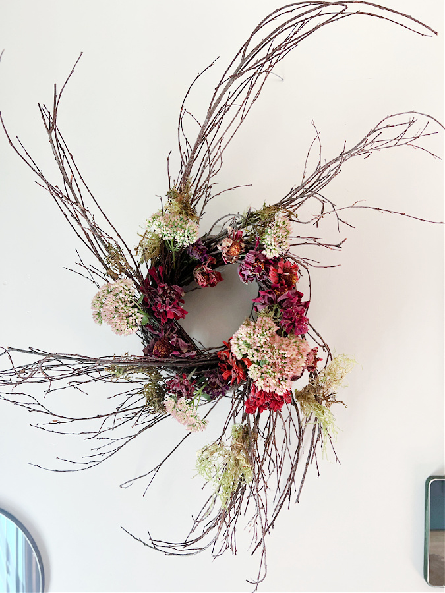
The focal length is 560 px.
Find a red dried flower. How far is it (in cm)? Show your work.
Pixel: (266, 400)
Opposite edges: (244, 402), (291, 398)
Span in pixels = sqrt((291 - 244)^2 + (402 - 398)^2) = 47 px
Physical span ≈ 6.5 cm
Distance = focal length * physical span / span in pixels = 560 * 6.5 / 47 = 77.4 cm
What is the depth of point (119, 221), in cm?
96.2
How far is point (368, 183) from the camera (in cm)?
93.4
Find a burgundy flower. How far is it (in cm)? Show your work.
Pixel: (163, 296)
Opposite edges: (148, 270), (177, 318)
Span in pixels = sqrt((177 - 148)^2 + (318 - 270)^2) = 56 px
Physical span ≈ 8.3 cm
Distance = focal length * physical span / span in pixels = 560 * 8.3 / 56 = 83.0 cm
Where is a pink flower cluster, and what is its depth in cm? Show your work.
Pixel: (270, 354)
Opposite edges: (242, 325), (293, 378)
Span in pixels = sqrt((293 - 242)^2 + (378 - 325)^2) = 74 px
Physical span ≈ 10.1 cm
Distance = focal length * physical span / span in pixels = 560 * 10.1 / 74 = 76.4 cm
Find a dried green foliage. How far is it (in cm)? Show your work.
Pixel: (324, 394)
Opposite edges: (323, 439), (339, 354)
Span in pixels = sqrt((339 - 323)^2 + (439 - 354)^2) = 86 px
Physical span ≈ 13.1 cm
Distance = focal length * physical span / span in pixels = 560 * 13.1 / 86 = 85.3 cm
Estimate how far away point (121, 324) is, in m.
0.80
